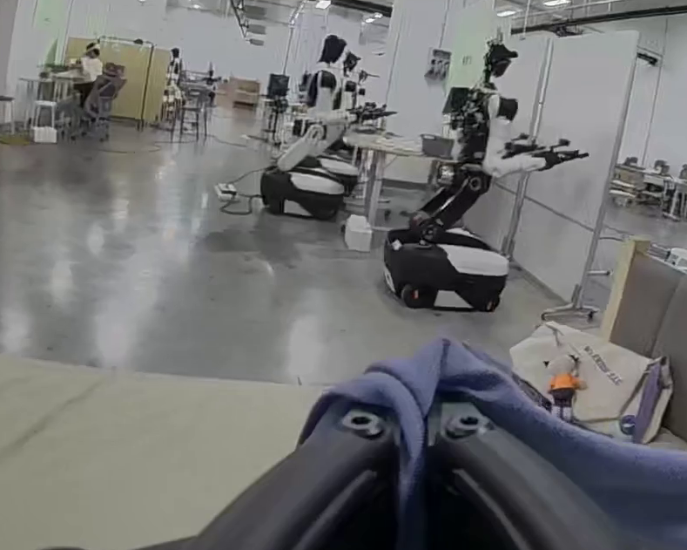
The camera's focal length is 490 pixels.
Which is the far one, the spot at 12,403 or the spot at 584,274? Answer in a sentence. Of the spot at 12,403 and the spot at 584,274, the one farther from the camera is the spot at 584,274.
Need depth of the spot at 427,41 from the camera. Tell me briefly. The spot at 427,41 is at a depth of 5.53 m.
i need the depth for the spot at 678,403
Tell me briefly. The depth of the spot at 678,403 is 0.92 m.
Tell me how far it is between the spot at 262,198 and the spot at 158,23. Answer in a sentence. The segment joining the spot at 262,198 and the spot at 158,23 has a length of 4.49 m.
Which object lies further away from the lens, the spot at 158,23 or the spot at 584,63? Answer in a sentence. Out of the spot at 158,23 and the spot at 584,63, the one further from the camera is the spot at 158,23.
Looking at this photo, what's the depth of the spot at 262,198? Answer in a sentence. The camera sees the spot at 262,198 at a depth of 4.46 m.
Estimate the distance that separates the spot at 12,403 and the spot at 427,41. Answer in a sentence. The distance separating the spot at 12,403 and the spot at 427,41 is roughly 5.90 m.
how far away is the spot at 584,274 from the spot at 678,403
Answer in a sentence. The Euclidean distance from the spot at 678,403 to the spot at 584,274 measures 2.03 m.
